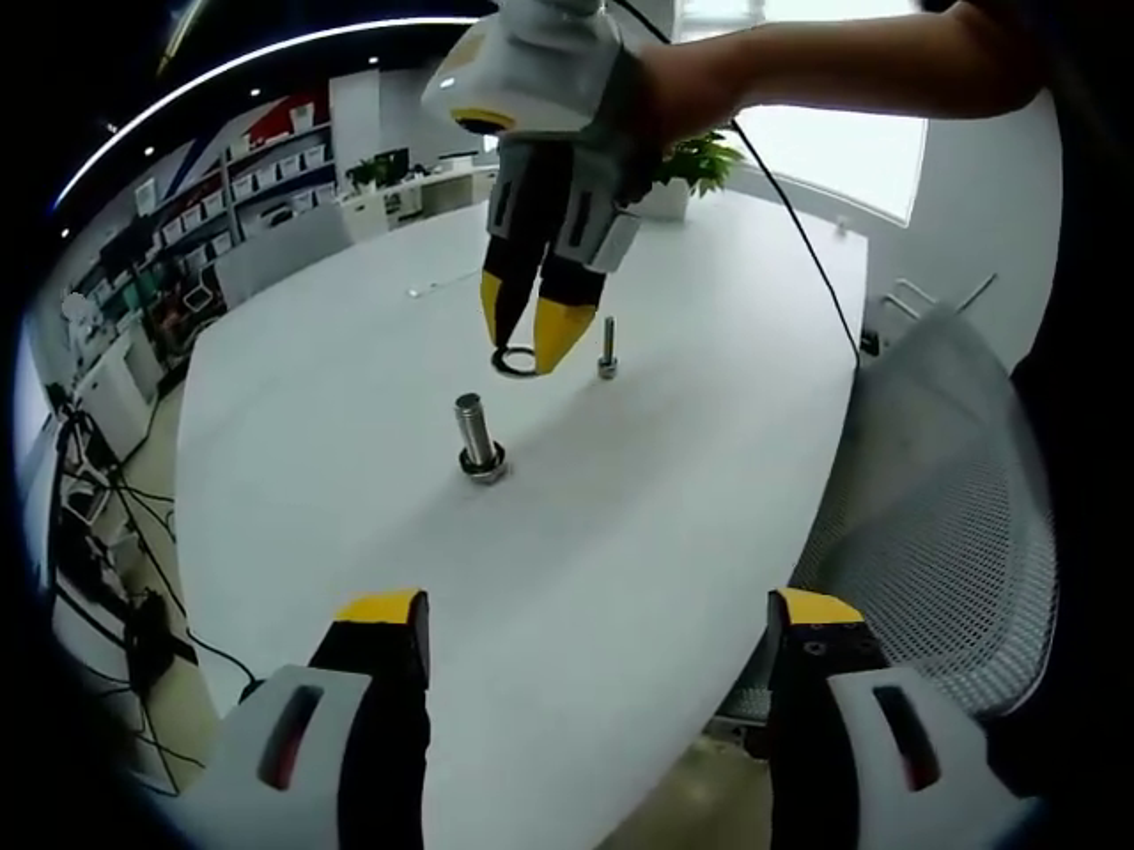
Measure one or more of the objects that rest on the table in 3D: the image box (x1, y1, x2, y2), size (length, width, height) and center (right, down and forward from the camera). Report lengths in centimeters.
1. silver metal bolt: [455, 393, 507, 483]; [3.0, 1.9, 6.7]; [-6.2, 1.4, 25.1] cm

